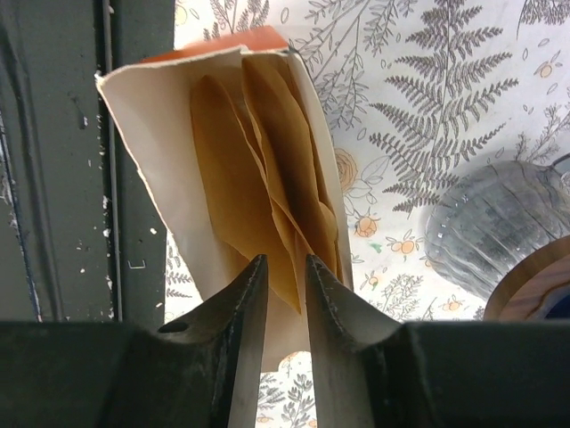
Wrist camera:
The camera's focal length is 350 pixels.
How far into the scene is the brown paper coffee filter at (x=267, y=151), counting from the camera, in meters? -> Roughly 0.157 meters from the viewpoint.
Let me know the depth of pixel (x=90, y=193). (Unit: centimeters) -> The depth is 24.6 centimeters.
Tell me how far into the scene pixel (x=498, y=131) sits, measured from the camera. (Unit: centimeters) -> Estimated at 25.1 centimeters.
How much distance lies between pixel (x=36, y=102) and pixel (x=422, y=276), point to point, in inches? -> About 12.6 inches, straight-line.
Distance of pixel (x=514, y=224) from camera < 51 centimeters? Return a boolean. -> true
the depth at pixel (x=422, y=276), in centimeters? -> Pixel (x=422, y=276) sits about 31.4 centimeters away.
